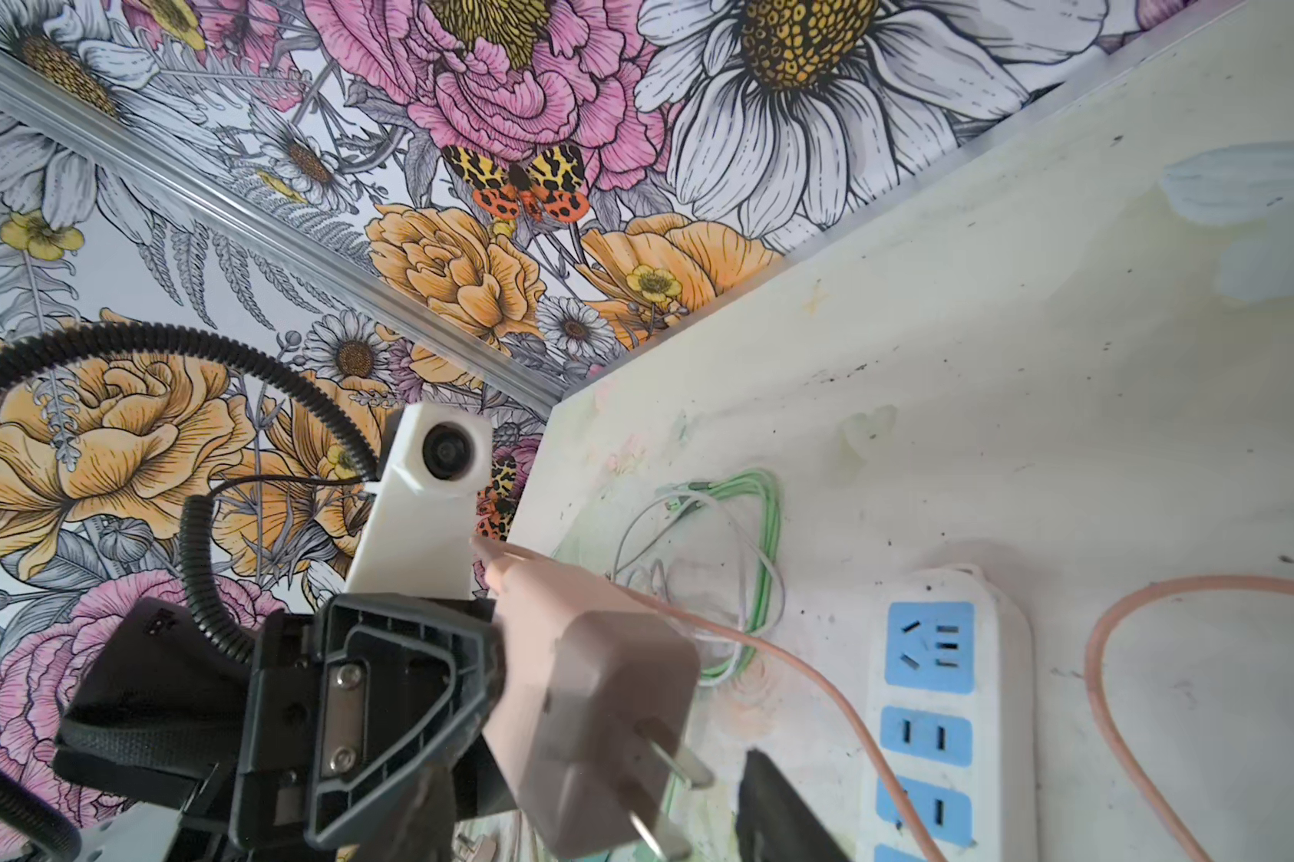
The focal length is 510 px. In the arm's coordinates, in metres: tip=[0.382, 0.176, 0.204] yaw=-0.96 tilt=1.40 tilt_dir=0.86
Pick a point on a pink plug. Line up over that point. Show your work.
Pink plug: at (590, 700)
Spot straight below the gripper: (588, 782)
Offset right in the picture ≈ 0.012 m
Offset up in the picture ≈ 0.007 m
Picture right, in the arm's axes = (cos(yaw), sin(yaw)) = (cos(-0.96), sin(-0.96)) = (0.574, -0.819)
Picture up, in the arm's axes = (-sin(yaw), cos(yaw)) = (0.819, 0.574)
Move = offset right × picture right + offset up × picture up = 0.012 × (0.574, -0.819) + 0.007 × (0.819, 0.574) = (0.013, -0.006) m
Goal = tip + move = (0.382, 0.176) + (0.013, -0.006) = (0.395, 0.170) m
Length of the move = √(0.013² + (-0.006)²) = 0.014 m
Already lined up (within 0.02 m)? 0.014 < 0.02, so yes
